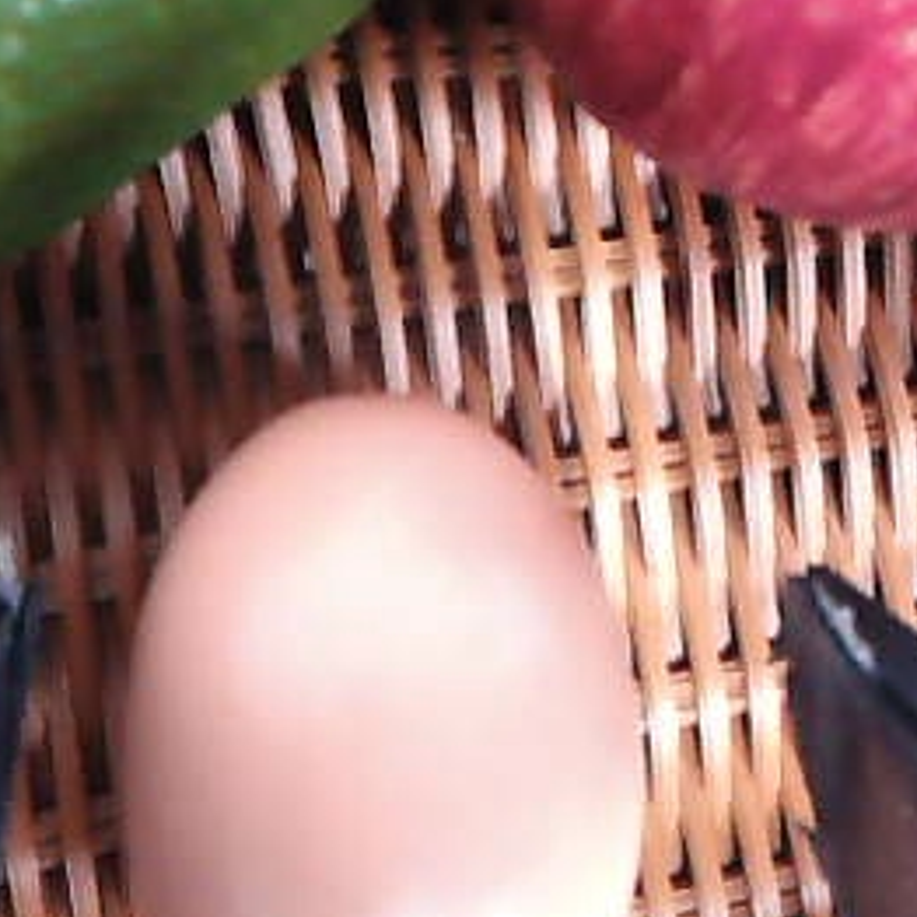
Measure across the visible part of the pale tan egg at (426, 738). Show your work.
Physical size ≈ 4.2 cm
Endpoints: (120, 738), (638, 738)
Apparent size = 638 − 120 = 518 px
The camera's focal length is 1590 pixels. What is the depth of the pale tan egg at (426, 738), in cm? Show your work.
Depth = focal length × physical size / apparent size = 1590 × 4.2 / 518 = 12.9 cm
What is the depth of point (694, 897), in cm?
16.0
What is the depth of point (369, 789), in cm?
11.9
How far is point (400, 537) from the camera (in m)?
0.122
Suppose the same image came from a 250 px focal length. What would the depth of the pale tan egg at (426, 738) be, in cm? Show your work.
Depth = focal length × physical size / apparent size = 250 × 4.2 / 518 = 2.0 cm
